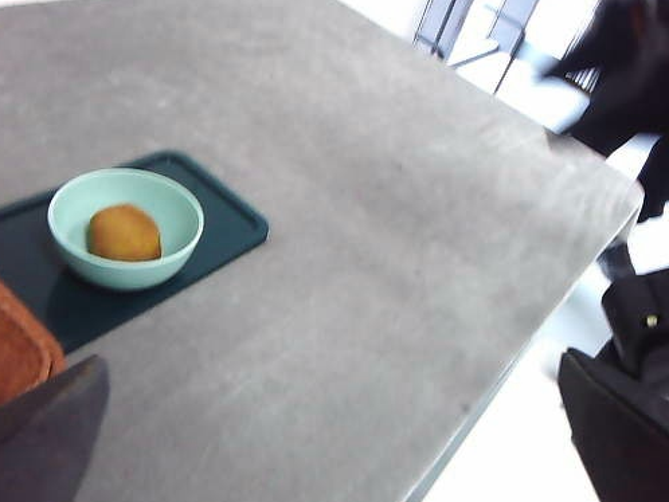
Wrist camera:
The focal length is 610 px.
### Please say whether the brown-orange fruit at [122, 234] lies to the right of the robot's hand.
No

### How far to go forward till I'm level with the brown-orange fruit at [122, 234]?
I'd say 36.4 cm.

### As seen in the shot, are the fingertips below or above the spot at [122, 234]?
The fingertips appear below the spot at [122, 234] in the shot.

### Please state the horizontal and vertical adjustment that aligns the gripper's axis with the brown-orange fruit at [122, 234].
You'd move 17.7 cm left and 11.5 cm down.

